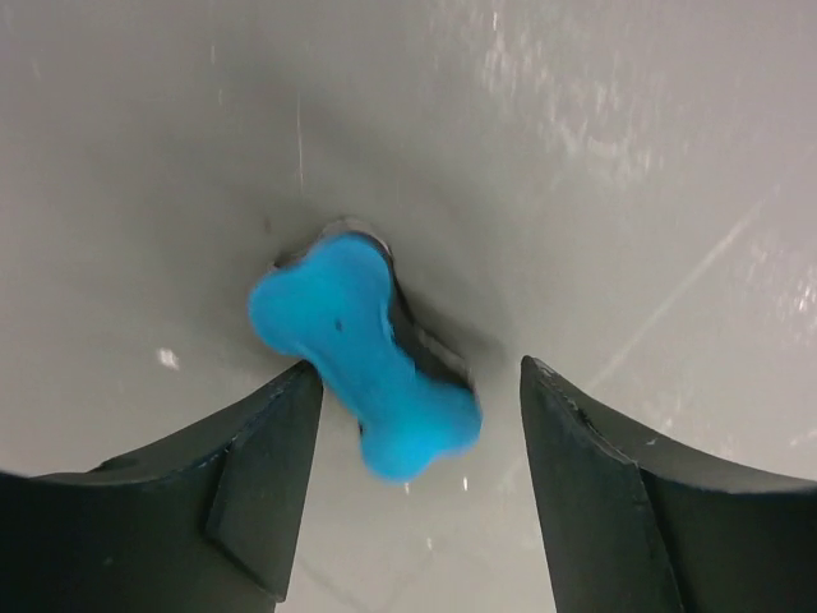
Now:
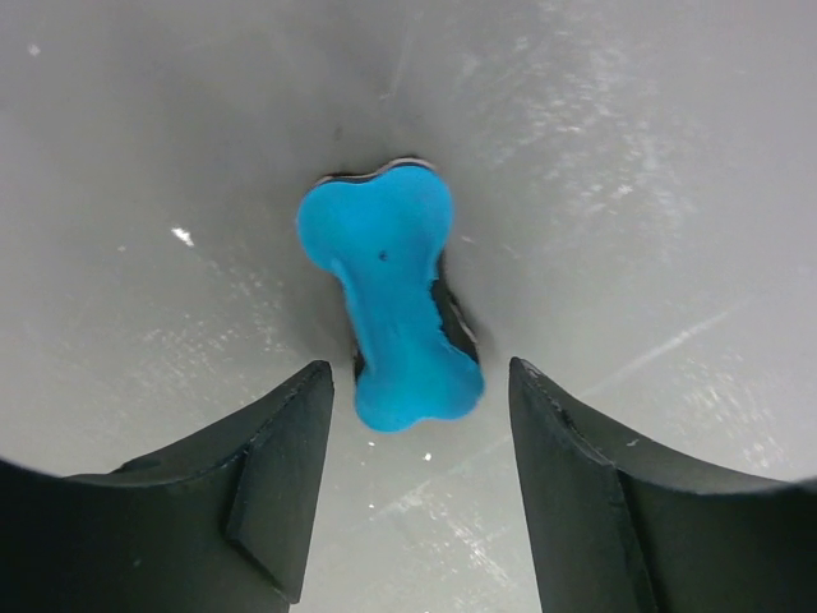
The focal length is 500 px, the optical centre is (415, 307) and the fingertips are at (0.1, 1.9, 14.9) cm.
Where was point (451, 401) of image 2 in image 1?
[455, 435]
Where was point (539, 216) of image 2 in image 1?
[483, 233]
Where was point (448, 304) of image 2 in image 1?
[421, 344]
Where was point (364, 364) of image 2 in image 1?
[362, 427]
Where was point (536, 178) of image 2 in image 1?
[466, 200]
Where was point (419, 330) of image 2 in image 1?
[398, 380]
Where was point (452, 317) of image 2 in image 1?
[428, 356]
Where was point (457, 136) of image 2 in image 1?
[377, 186]
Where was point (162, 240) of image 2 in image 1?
[150, 366]
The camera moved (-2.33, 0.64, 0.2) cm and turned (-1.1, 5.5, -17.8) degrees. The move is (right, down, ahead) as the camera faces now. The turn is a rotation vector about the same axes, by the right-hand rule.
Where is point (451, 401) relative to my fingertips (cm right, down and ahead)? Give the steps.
In image 1: (455, 435)
Lens distortion: small
Corrected for the turn = (455, 435) rotated by (1.1, -5.5, 17.8) degrees = (368, 424)
Disparity in x = 368 − 451 = -83 px
Pixels from centre = 368 − 415 = -47 px
Depth = (focal length × move right − pixels from centre × move ahead) / disparity = (500 × (-2.33) − (-47) × 0.2) / (-83) = (-1165 − (-9.4)) / (-83) = -1155.6 / (-83) = 13.9 cm
Right of the camera = (x − centre x) × depth / focal length = (451 − 415) × 13.9 / 500 = 1.0 cm
Down from the camera = (y − centre y) × depth / focal length = (401 − 307) × 13.9 / 500 = 2.6 cm
From the fingertips = (right, down, depth) − fingertips = (1.0, 2.6, 13.9) − (0.1, 1.9, 14.9) = (0.9, 0.7, -1.0) cm
Would closing now pinch that exact spot? yes
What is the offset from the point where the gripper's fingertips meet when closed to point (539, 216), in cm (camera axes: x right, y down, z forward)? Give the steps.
In image 1: (483, 233)
Lens distortion: small
Corrected for the turn = (483, 233) rotated by (1.1, -5.5, 17.8) degrees = (456, 241)
Disparity in x = 456 − 539 = -83 px
Pixels from centre = 456 − 415 = 41 px
Depth = (focal length × move right − pixels from centre × move ahead) / disparity = (500 × (-2.33) − 41 × 0.2) / (-83) = (-1165 − 8.2) / (-83) = -1173.2 / (-83) = 14.1 cm
Right of the camera = (x − centre x) × depth / focal length = (539 − 415) × 14.1 / 500 = 3.5 cm
Down from the camera = (y − centre y) × depth / focal length = (216 − 307) × 14.1 / 500 = -2.6 cm
From the fingertips = (right, down, depth) − fingertips = (3.5, -2.6, 14.1) − (0.1, 1.9, 14.9) = (3.4, -4.5, -0.8) cm
Would closing now pinch that exact spot? no
